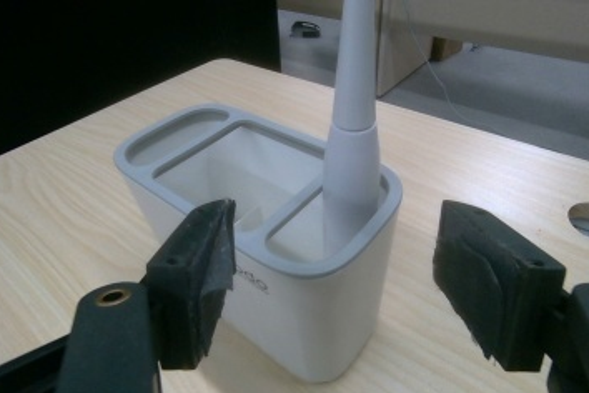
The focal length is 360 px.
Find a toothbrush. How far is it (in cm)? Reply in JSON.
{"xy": [350, 170], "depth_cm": 13.9}
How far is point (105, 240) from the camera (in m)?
0.304
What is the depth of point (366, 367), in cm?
21.6
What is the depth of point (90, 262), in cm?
28.7
